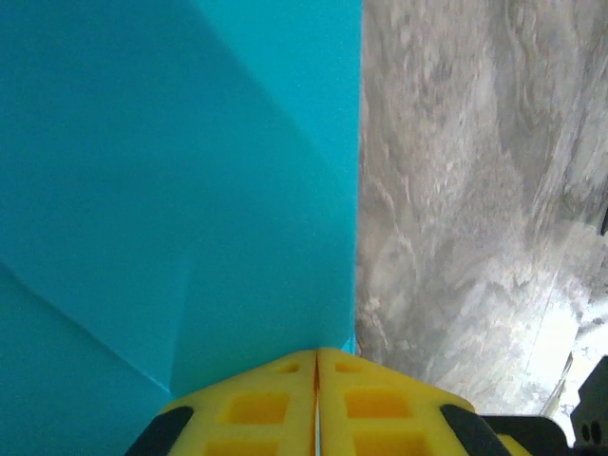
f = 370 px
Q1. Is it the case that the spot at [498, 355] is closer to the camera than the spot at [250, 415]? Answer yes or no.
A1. no

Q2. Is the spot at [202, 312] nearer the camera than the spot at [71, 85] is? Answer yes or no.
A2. no

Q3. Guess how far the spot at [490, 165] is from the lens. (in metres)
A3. 0.138 metres from the camera.

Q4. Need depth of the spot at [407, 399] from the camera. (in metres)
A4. The camera is 0.065 metres from the spot at [407, 399].

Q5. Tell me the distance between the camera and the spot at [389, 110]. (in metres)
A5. Roughly 0.087 metres from the viewpoint.

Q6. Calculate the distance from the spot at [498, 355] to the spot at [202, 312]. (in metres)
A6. Somewhere around 0.226 metres.

